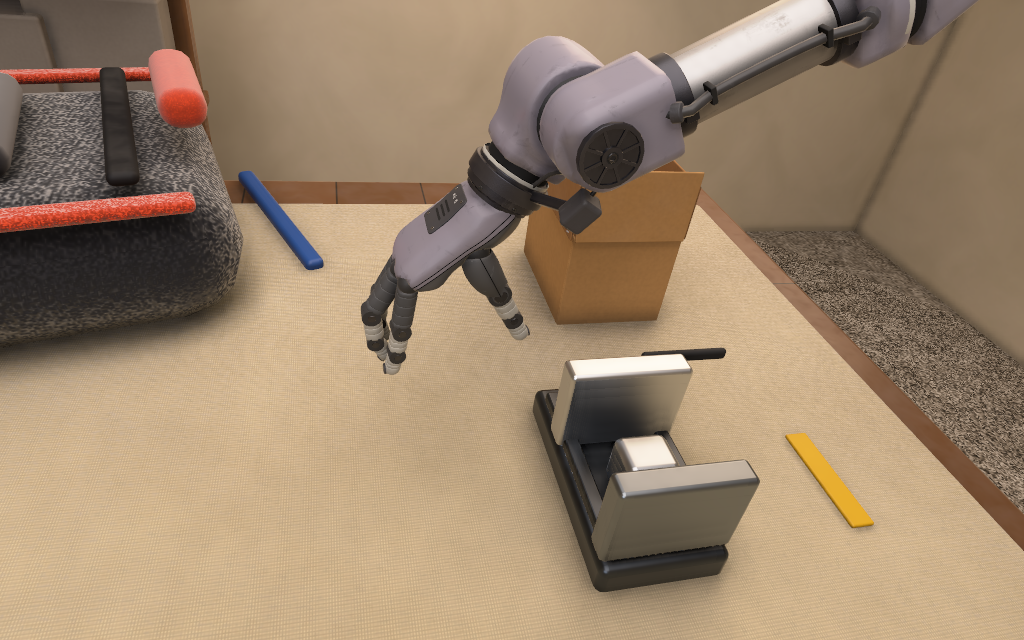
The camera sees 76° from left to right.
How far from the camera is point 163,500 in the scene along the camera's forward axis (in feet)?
1.84

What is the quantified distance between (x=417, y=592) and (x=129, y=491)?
26.7 centimetres

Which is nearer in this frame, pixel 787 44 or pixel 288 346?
pixel 787 44

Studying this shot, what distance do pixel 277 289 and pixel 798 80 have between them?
225.7 centimetres

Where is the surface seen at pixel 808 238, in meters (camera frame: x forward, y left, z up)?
(2.821, -1.277, 0.351)

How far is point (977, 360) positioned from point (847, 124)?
3.317 ft

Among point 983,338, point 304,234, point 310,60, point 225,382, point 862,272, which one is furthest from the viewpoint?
point 862,272

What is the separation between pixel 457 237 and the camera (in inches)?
19.43

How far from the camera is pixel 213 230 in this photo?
70.2 cm

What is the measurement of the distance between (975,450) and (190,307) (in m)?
2.06

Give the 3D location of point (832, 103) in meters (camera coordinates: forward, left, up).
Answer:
(2.511, -1.229, 0.830)

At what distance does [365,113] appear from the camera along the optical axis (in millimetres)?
2139

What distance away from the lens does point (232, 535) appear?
543mm

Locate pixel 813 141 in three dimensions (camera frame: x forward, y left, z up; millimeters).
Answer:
(2598, -1196, 708)

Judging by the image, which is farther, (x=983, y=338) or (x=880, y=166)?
(x=880, y=166)

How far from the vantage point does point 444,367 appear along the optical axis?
74.2 centimetres

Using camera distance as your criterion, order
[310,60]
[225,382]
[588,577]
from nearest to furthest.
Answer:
[588,577], [225,382], [310,60]

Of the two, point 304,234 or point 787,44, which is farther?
point 304,234

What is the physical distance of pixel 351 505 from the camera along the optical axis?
0.58 m

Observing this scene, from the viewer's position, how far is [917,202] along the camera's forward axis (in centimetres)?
261.1

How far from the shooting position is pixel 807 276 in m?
2.55

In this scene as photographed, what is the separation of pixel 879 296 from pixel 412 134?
183.8 centimetres

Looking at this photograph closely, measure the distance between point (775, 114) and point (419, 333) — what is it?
218.0cm
